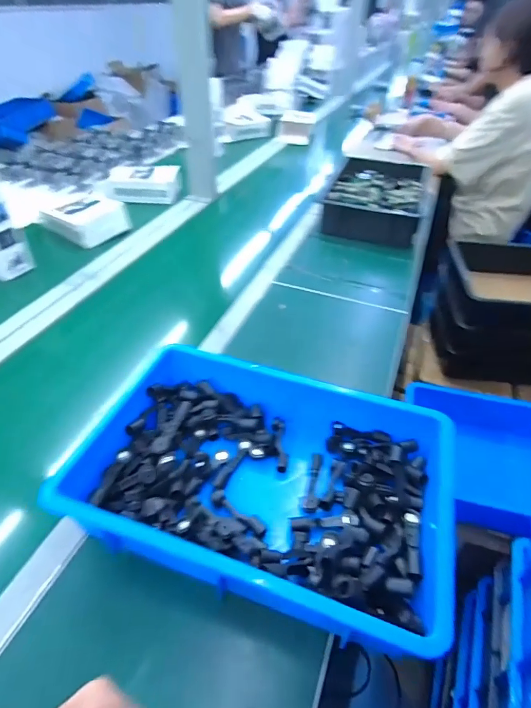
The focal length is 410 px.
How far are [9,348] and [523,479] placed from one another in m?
1.056

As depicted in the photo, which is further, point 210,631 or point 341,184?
point 341,184

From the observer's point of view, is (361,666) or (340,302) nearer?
(340,302)

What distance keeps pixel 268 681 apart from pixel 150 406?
34.4cm

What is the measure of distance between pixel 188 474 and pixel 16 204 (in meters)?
1.198

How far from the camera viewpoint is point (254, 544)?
0.454 meters

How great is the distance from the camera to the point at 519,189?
1365 mm

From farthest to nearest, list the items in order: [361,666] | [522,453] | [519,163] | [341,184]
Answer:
[519,163] → [341,184] → [361,666] → [522,453]

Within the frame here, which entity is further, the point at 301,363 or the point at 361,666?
the point at 361,666

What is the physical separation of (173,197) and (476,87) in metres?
1.960

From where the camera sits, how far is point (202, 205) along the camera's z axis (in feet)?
4.049

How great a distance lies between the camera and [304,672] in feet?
1.387

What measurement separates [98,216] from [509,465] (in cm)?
115.8

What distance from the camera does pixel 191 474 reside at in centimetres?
50.4

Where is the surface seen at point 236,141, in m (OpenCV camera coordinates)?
(-0.129, -0.961, 1.839)

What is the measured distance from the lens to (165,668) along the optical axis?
1.414 feet

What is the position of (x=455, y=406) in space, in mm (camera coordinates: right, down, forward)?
(444, 123, 954)

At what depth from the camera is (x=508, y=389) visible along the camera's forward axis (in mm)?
1032

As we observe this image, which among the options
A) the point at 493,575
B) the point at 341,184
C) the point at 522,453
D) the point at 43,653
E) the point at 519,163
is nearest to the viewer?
the point at 43,653

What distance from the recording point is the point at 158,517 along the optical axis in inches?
18.74

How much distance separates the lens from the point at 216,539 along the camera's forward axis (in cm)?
46.0

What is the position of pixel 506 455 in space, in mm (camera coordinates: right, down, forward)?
(528, 223, 892)

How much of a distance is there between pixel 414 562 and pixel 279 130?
1.924 meters
